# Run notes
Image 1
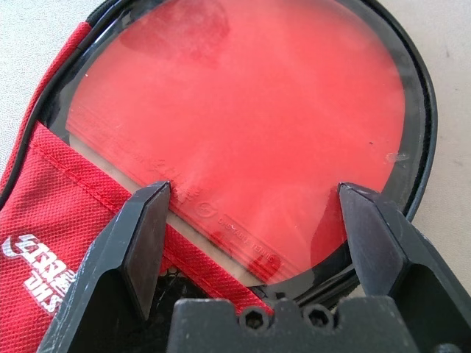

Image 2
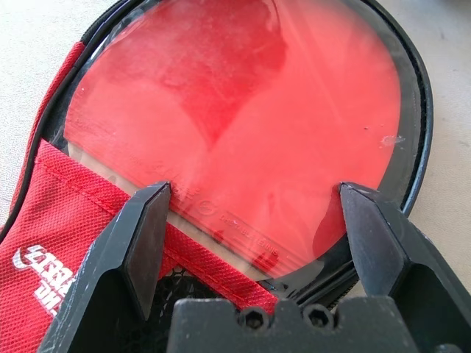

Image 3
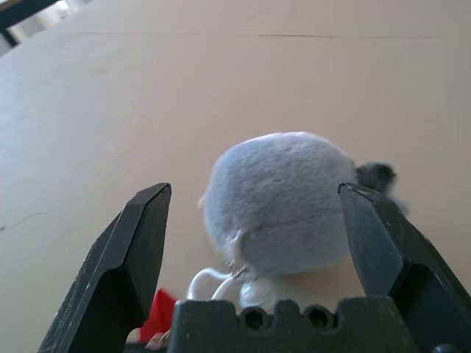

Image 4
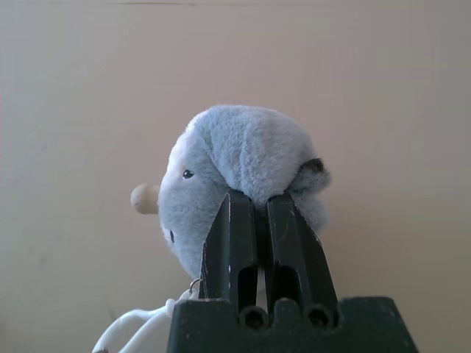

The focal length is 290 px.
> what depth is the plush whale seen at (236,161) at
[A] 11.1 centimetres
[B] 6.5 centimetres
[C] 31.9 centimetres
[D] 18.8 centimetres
A
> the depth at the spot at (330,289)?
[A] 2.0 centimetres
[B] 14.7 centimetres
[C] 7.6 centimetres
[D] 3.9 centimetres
C
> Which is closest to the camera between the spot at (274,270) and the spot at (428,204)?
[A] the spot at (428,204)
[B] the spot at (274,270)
B
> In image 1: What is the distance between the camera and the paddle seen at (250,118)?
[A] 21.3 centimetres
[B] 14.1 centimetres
B
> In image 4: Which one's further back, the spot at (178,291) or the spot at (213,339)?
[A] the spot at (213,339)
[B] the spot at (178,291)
B
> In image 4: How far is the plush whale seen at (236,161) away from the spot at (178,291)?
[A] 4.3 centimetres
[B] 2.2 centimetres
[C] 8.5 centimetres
C
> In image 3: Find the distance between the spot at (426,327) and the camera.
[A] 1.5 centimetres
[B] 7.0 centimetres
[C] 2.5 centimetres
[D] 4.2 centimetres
B
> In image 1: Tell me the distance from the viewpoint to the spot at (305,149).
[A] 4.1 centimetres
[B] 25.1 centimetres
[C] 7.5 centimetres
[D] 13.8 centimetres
D
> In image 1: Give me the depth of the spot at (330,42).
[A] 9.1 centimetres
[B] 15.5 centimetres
B
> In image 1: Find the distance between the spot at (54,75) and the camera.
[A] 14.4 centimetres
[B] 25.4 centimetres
A
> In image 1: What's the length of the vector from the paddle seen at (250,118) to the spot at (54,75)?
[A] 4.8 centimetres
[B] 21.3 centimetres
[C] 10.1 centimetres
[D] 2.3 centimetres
C
